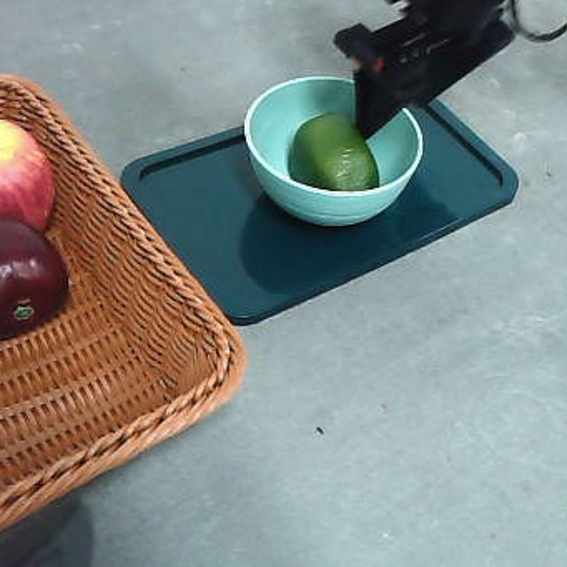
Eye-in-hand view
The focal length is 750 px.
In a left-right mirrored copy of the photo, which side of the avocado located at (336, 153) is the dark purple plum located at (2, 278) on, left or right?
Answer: right
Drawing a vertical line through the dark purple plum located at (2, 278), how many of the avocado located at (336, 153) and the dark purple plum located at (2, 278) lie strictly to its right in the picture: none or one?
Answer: one
